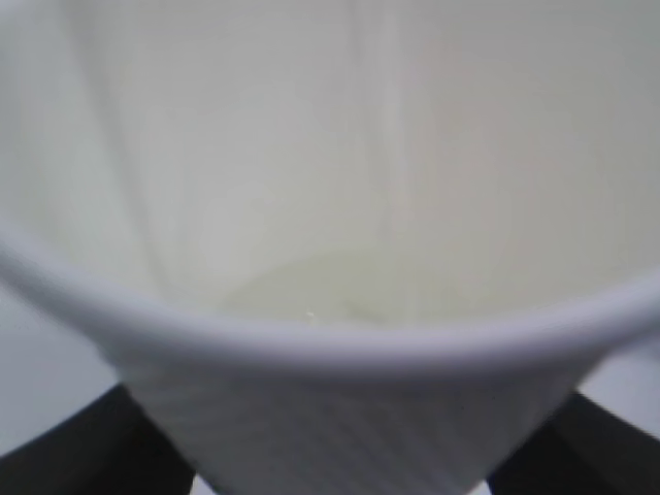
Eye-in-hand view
Can you tell if pixel (650,413) is more than 20in away from the camera? (yes/no)
No.

Give me the range from the camera to pixel (655,392). Report lengths in inches. Just the number.
12.7

Identify the one closer to the camera: pixel (650,396) or pixel (13,321).
pixel (650,396)

Please report the distance between the lens and pixel (46,425). Report lengths in inches. Just the number.
13.1

closer to camera: pixel (71,385) or pixel (6,309)?
pixel (71,385)

how far is it pixel (6,309) to pixel (650,413)
Report lengths in inches. Just the number.
18.5

